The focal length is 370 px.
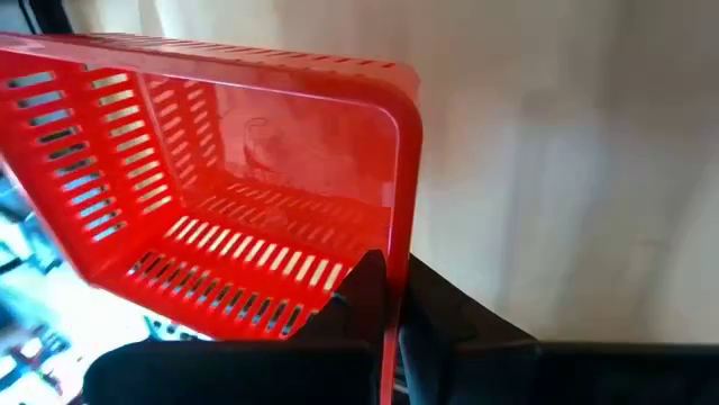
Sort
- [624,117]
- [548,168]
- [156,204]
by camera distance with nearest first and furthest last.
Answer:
[624,117], [548,168], [156,204]

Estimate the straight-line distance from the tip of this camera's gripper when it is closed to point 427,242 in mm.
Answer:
99

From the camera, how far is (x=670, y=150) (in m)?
0.135

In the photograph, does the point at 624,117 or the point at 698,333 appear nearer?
the point at 624,117

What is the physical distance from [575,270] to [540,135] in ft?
0.229

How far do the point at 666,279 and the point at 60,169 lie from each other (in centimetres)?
25.8

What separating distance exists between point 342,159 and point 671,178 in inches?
5.08

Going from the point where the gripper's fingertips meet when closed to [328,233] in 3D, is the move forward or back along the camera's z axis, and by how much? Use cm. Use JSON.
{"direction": "forward", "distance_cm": 6.0}

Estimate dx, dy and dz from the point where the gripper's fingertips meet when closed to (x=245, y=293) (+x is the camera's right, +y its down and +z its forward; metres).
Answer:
(-0.061, 0.019, 0.048)

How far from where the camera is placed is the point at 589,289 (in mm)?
175

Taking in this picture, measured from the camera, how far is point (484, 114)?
15.9cm

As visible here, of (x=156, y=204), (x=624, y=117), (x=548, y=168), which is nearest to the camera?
(x=624, y=117)

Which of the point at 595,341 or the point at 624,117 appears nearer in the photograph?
the point at 624,117

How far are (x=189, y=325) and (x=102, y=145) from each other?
0.085 metres

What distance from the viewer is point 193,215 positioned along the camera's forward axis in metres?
0.190

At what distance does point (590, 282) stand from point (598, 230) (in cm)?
3.0

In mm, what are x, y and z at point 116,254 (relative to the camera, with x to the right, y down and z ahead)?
(-116, 23, 171)

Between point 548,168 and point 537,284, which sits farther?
point 537,284

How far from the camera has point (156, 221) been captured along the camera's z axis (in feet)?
0.597

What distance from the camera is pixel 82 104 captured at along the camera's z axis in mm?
142

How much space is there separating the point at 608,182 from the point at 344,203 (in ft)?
0.366

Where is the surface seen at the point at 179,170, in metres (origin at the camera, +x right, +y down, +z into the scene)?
(-0.091, -0.018, 0.181)

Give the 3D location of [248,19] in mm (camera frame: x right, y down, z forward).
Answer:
(-59, -97, 188)

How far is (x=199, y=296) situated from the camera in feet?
0.515

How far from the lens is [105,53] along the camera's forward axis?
0.292ft

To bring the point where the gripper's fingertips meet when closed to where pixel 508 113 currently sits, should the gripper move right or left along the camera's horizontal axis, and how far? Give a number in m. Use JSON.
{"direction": "right", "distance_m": 0.052}

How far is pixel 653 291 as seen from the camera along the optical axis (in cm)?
16.2
